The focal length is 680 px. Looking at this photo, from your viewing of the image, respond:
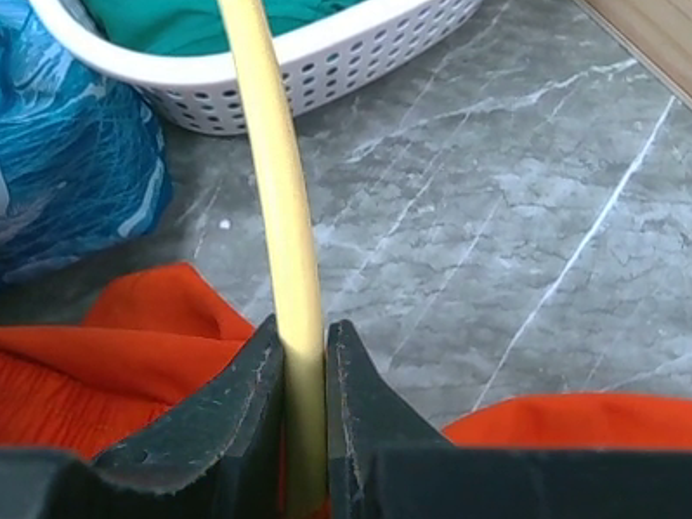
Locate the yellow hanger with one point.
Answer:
(252,65)

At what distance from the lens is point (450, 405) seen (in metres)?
0.290

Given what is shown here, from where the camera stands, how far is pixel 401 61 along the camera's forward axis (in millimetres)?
334

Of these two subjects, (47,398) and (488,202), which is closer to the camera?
(47,398)

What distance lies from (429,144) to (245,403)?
256 millimetres

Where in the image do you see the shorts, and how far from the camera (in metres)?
(26, 377), 0.261 metres

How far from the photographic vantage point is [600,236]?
1.037ft

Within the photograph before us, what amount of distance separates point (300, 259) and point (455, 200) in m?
0.210

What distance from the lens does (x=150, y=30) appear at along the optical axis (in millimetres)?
307

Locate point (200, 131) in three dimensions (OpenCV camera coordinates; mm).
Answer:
(-69, -61, 323)

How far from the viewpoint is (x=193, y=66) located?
0.247 metres

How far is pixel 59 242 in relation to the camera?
0.913 ft

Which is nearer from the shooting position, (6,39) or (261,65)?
(261,65)

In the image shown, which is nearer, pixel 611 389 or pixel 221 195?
pixel 611 389

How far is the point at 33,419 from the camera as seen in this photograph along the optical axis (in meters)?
0.255

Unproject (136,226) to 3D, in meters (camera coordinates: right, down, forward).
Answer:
(-0.088, -0.014, 0.284)

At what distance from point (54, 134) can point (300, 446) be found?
0.188 metres

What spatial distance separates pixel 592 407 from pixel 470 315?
0.064 m

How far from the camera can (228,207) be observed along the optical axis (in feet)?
1.061
